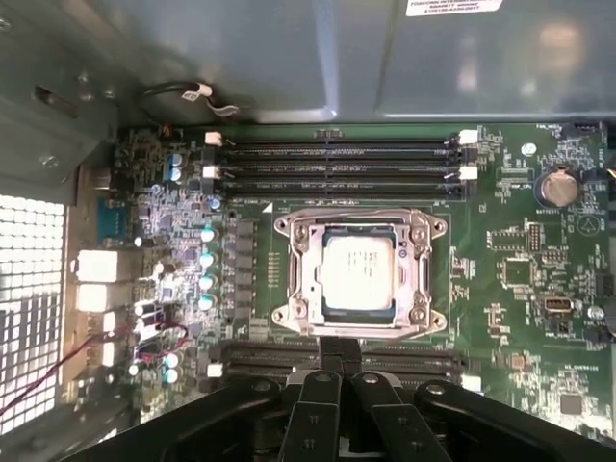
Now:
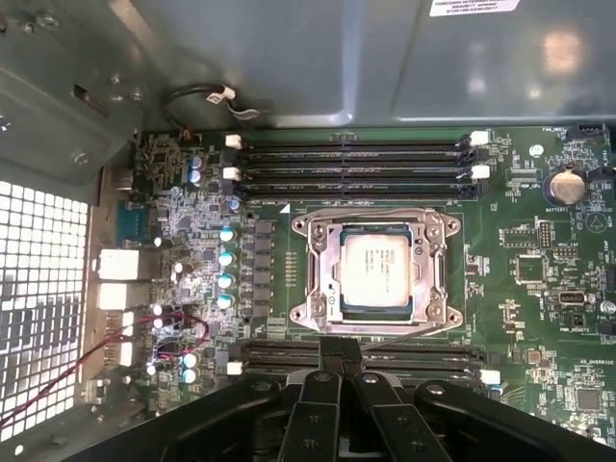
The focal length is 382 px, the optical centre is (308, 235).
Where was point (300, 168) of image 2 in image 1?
[283, 166]
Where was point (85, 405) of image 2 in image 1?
[66, 406]
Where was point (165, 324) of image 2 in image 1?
[146, 324]
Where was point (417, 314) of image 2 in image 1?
[400, 317]
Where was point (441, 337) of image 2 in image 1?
[424, 340]
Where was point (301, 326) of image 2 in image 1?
[284, 328]
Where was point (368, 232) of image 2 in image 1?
[351, 233]
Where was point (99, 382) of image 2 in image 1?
[81, 383]
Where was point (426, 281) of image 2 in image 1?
[410, 284]
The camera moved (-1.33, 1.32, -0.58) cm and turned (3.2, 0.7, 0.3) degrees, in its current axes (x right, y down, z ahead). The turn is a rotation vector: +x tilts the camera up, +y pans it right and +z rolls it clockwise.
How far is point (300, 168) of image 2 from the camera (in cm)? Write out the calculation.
Match in image 1: (283, 166)
Lens distortion: small
Without the rotation = (283, 166) rotated by (-3.2, -0.7, -0.3) degrees = (278, 188)
Disparity in x = 278 − 300 = -22 px
Pixels from centre = 278 − 308 = -30 px
Depth = (focal length × move right − pixels from centre × move ahead) ÷ disparity = (382 × (-1.33) − (-30) × (-0.58)) ÷ (-22) = (-508.06 − 17.4) ÷ (-22) = -525.46 ÷ (-22) = 23.9 cm
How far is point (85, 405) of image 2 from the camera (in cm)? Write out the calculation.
Match in image 1: (66, 406)
Lens distortion: small
Without the rotation = (66, 406) rotated by (-3.2, -0.7, -0.3) degrees = (54, 435)
Disparity in x = 54 − 85 = -31 px
Pixels from centre = 54 − 308 = -254 px
Depth = (focal length × move right − pixels from centre × move ahead) ÷ disparity = (382 × (-1.33) − (-254) × (-0.58)) ÷ (-31) = (-508.06 − 147.32) ÷ (-31) = -655.38 ÷ (-31) = 21.1 cm
